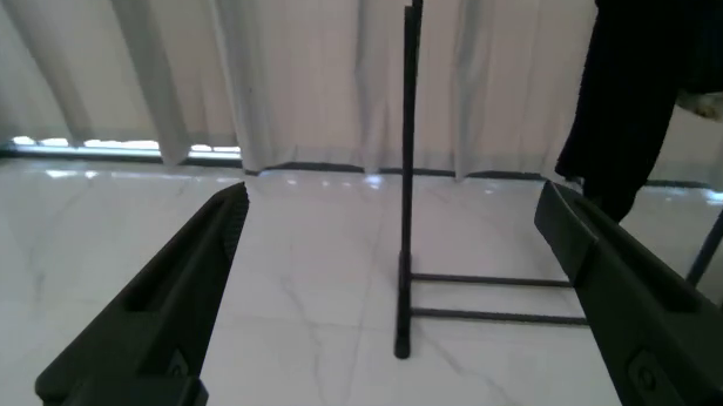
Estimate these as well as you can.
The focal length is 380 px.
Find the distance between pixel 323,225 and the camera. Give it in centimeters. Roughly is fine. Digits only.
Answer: 143
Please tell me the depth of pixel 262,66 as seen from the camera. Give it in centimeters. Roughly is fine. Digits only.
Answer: 162
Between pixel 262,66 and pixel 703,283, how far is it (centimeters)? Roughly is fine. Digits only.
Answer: 173
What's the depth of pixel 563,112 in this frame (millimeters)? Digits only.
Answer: 1561
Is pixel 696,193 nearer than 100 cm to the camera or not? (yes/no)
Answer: No
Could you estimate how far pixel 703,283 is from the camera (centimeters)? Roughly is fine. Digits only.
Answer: 111
